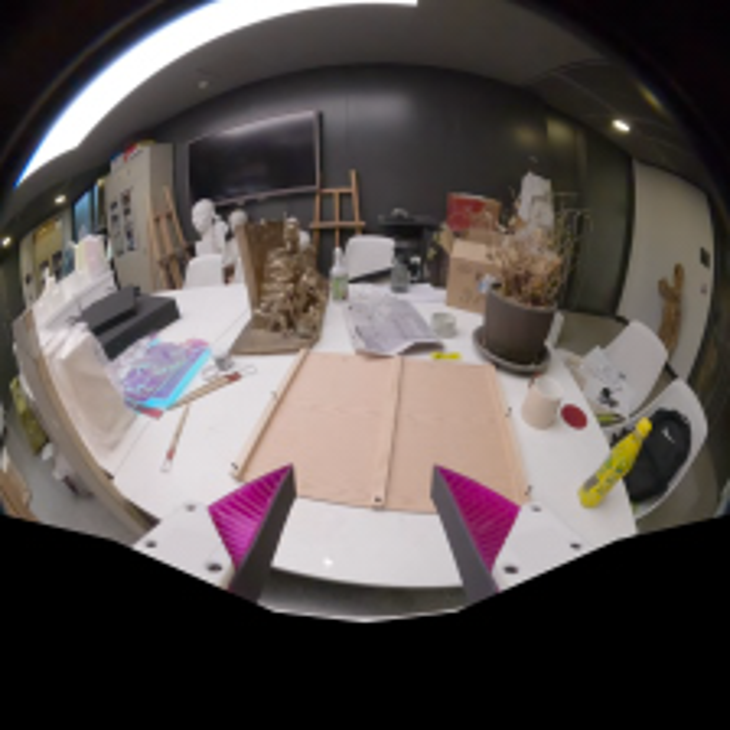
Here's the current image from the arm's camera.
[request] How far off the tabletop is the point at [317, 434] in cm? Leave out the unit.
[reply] 0.0
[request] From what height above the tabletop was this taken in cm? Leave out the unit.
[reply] 46.6
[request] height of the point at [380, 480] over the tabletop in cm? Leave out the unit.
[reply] 1.9
